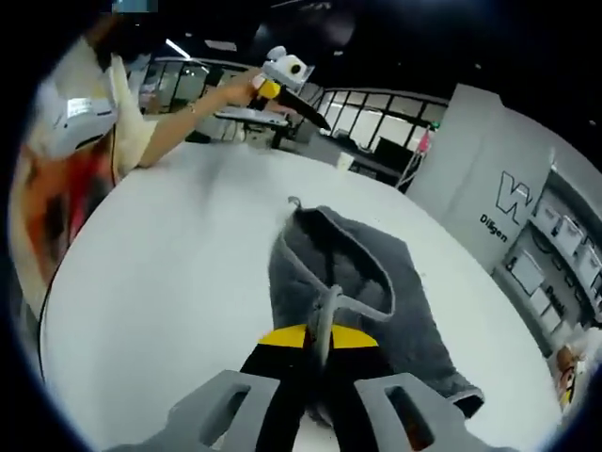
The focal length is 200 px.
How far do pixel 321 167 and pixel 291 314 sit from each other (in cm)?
72.4

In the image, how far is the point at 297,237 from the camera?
298 millimetres

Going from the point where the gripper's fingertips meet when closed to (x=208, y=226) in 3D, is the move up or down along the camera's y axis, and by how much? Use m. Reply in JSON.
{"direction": "up", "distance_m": 0.067}

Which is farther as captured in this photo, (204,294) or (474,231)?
(474,231)

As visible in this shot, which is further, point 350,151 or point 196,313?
point 350,151

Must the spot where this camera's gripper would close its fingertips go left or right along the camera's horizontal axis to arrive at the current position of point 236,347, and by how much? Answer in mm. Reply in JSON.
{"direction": "left", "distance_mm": 75}

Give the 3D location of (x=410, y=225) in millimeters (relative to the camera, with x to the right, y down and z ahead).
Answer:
(338, -32, 623)

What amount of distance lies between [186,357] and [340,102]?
675.5 cm

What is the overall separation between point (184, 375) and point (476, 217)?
276.9 centimetres

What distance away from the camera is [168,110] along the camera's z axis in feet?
13.745

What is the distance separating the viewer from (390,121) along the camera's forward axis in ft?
12.144

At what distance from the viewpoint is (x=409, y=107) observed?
3.216 metres

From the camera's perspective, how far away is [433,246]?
1.805 ft

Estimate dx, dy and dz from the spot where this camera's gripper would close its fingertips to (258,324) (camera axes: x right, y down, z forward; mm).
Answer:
(-61, 28, 41)

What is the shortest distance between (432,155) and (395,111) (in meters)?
2.122

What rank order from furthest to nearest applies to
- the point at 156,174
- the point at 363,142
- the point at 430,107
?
the point at 363,142 > the point at 430,107 > the point at 156,174

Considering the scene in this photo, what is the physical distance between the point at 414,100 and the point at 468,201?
2673 millimetres

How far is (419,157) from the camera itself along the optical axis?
7.564ft

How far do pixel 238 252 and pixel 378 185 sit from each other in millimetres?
900

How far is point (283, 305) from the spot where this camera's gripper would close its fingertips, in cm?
8.1

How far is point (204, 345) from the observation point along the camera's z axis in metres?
0.130

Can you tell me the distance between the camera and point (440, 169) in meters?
2.175

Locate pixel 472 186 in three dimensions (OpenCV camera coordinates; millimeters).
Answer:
(2015, -600, 1839)

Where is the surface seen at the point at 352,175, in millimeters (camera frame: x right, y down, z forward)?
(192, -278, 896)

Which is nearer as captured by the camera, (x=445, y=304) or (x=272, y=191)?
(x=445, y=304)

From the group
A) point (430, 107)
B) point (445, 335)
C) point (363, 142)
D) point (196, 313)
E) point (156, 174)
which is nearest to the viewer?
point (196, 313)

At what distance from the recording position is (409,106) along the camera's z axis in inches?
126.18
